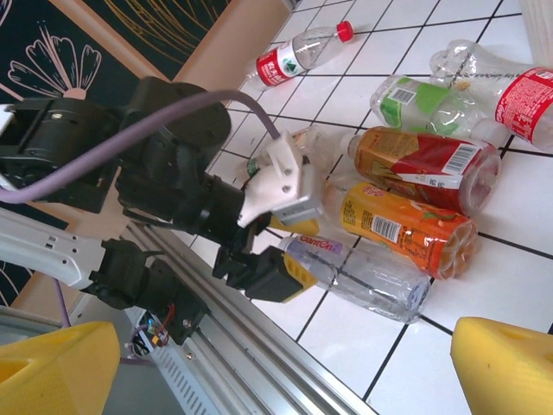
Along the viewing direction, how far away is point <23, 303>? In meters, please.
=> about 0.721 m
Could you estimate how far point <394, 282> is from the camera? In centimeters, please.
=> about 36.3 cm
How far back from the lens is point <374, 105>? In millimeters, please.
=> about 442 mm
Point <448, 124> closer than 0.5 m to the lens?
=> yes
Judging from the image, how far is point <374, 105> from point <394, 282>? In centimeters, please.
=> about 22.7 cm
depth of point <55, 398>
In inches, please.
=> about 2.7 in
